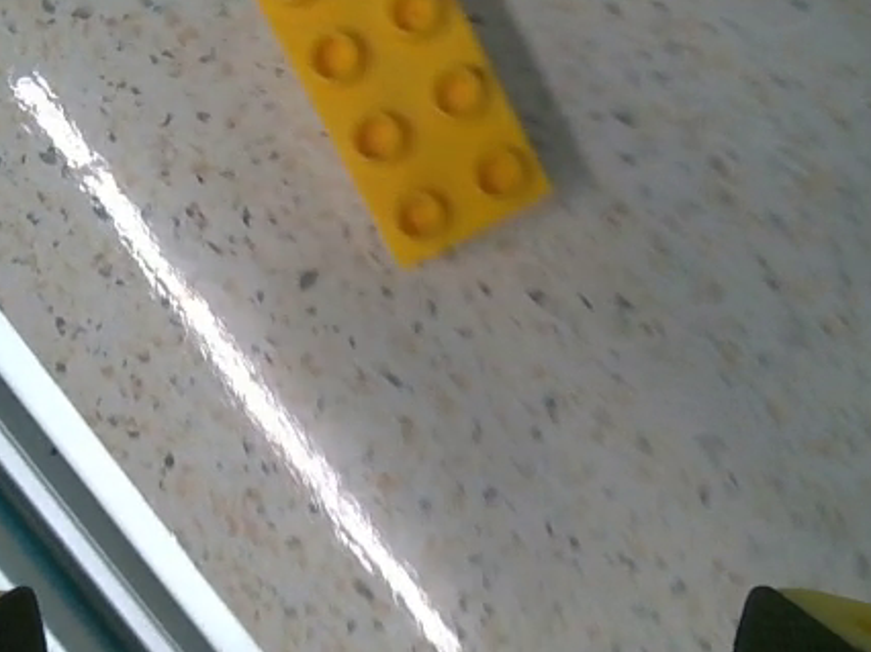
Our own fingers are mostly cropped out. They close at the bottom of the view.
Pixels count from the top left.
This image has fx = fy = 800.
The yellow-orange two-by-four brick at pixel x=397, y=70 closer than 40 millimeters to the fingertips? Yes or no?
no

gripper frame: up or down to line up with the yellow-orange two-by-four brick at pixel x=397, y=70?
up

